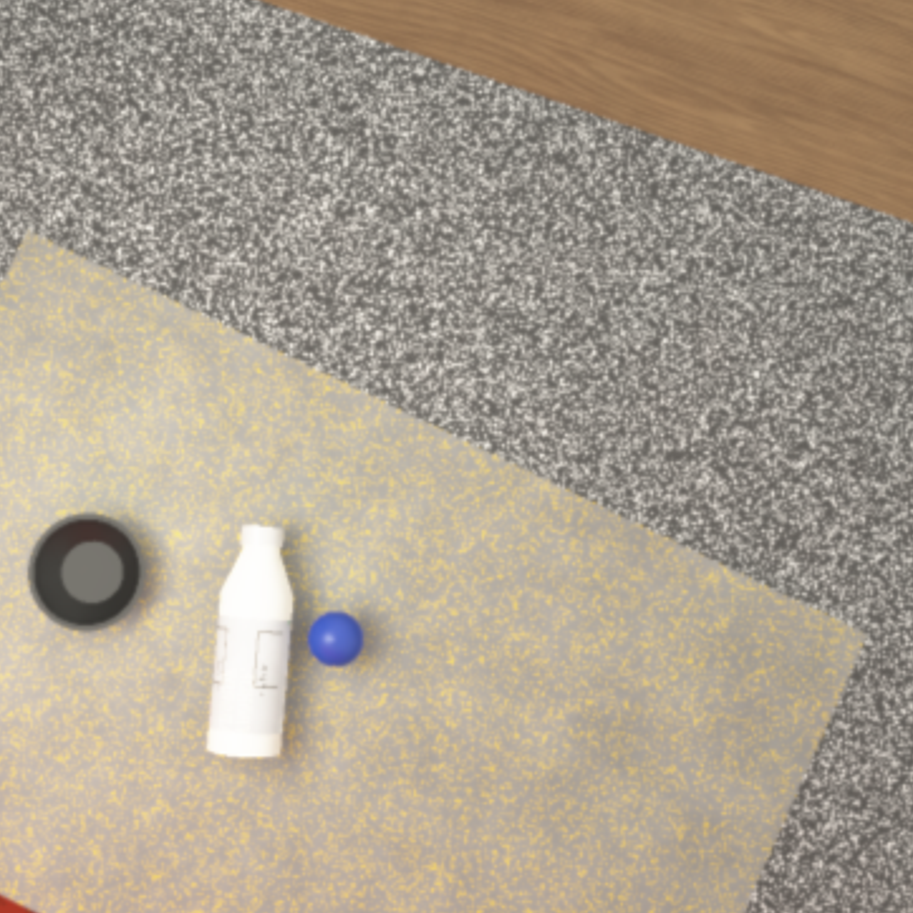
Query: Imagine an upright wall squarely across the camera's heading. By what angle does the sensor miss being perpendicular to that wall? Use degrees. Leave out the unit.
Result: 7
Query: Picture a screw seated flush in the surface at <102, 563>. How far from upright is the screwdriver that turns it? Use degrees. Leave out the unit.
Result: 1
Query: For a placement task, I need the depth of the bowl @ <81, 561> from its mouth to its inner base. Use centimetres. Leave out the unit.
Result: 1.8
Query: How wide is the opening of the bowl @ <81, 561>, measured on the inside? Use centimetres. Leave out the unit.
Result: 7.6
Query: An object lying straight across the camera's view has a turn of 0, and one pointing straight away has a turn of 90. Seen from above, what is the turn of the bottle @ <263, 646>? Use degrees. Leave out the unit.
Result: 86
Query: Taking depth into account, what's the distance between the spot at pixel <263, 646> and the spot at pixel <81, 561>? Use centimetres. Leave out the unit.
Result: 15.5
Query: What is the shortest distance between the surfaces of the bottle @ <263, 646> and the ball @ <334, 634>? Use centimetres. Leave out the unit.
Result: 1.3
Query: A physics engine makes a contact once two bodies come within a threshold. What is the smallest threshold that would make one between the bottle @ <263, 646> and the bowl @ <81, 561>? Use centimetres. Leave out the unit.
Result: 5.5
